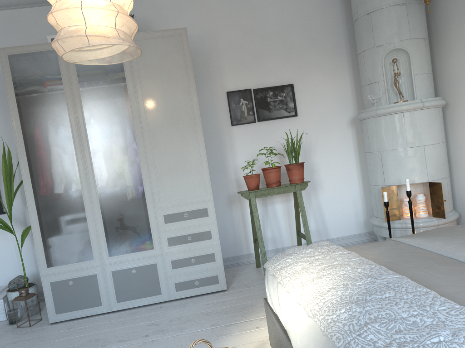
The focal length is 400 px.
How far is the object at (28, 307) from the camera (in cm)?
327.8
